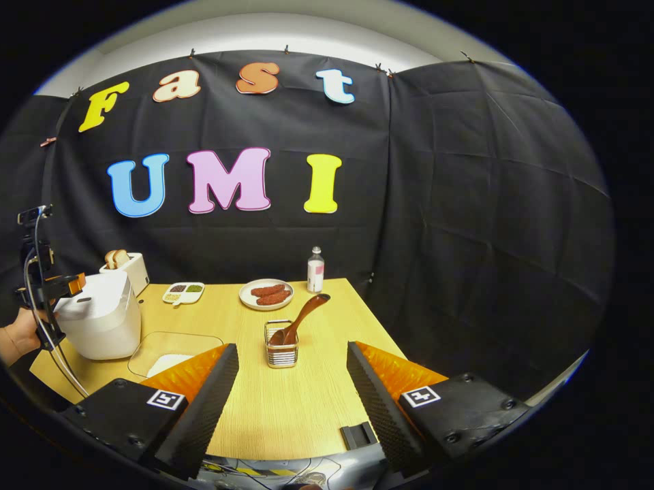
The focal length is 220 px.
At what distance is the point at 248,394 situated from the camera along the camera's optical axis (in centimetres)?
33.3

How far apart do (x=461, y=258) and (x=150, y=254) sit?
4.434 feet

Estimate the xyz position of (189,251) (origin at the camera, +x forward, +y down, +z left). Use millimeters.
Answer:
(833, 30, 608)

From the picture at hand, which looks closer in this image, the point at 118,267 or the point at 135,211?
the point at 118,267

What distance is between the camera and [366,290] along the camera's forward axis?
4.100 ft

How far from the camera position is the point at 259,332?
1.827 ft

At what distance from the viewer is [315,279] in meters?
0.79

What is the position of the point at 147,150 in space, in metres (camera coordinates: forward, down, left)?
(0.621, -0.490, 0.751)

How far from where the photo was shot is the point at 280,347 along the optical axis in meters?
0.42

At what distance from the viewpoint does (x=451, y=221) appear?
804mm

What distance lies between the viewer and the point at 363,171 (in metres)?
1.03

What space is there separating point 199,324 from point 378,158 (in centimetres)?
114.1

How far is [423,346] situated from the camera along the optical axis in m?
0.89

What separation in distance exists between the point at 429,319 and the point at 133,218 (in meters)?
1.45

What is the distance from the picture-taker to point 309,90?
0.83 meters

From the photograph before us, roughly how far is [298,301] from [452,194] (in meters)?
0.78

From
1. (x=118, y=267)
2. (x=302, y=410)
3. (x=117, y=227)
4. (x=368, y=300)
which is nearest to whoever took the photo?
(x=302, y=410)

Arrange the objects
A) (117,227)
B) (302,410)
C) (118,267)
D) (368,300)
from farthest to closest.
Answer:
1. (368,300)
2. (117,227)
3. (118,267)
4. (302,410)

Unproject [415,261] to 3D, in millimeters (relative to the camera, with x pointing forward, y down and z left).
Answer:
(976, 85, -421)

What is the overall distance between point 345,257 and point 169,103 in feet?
4.08

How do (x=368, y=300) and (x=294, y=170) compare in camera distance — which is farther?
(x=368, y=300)

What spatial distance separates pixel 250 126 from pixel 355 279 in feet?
3.32
